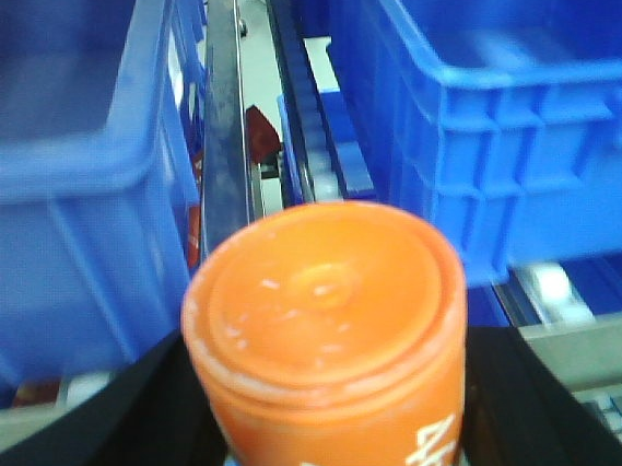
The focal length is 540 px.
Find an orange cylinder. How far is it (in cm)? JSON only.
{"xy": [324, 317], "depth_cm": 8.4}
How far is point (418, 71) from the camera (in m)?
0.329
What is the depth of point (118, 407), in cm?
8.1
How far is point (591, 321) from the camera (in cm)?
36.9
